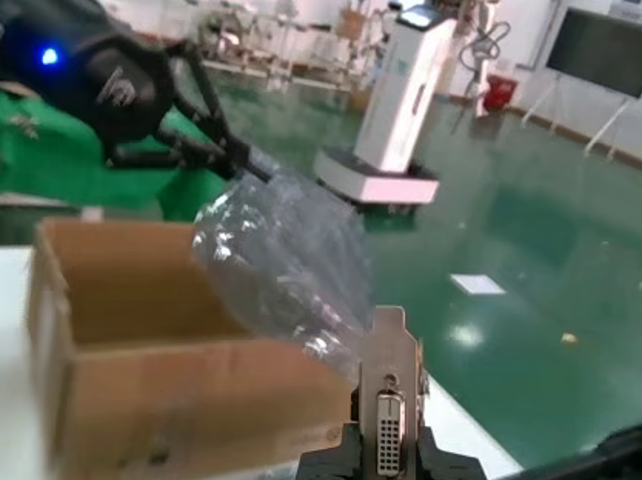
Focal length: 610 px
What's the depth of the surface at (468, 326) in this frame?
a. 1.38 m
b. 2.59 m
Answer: b
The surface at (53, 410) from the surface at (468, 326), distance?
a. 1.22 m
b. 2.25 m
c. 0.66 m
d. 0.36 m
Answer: b
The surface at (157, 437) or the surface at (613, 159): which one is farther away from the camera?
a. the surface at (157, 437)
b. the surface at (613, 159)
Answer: b
